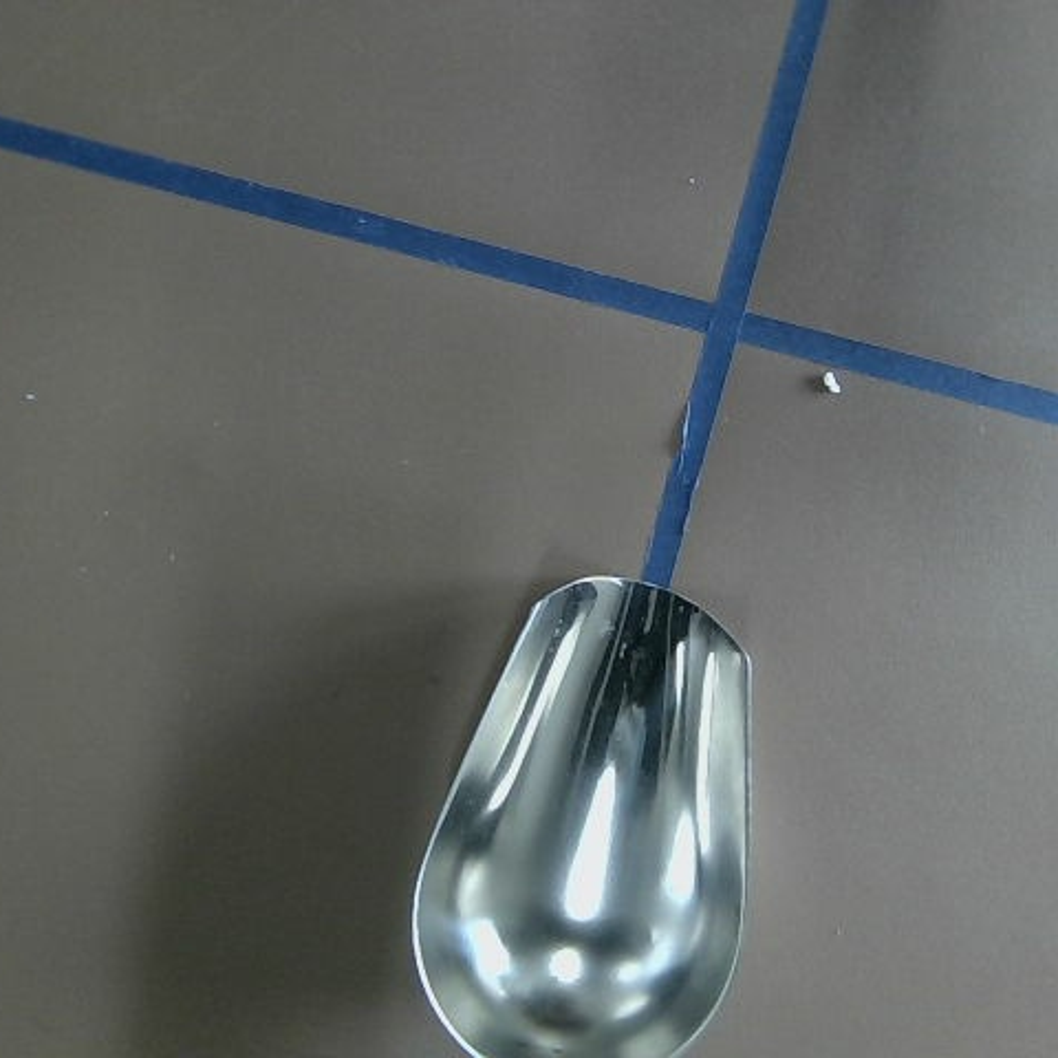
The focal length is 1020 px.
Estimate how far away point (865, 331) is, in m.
0.337
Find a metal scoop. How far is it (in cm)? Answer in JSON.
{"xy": [578, 893], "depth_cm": 31.5}
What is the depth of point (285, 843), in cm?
34.0
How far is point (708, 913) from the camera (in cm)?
31.7
